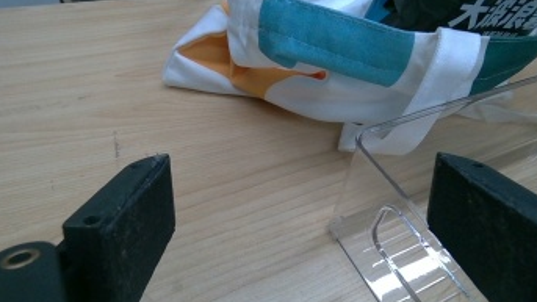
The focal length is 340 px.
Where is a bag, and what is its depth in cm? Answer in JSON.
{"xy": [284, 47], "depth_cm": 20.7}
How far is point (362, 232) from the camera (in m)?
0.21
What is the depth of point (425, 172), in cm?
26.2
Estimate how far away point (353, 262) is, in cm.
20.4
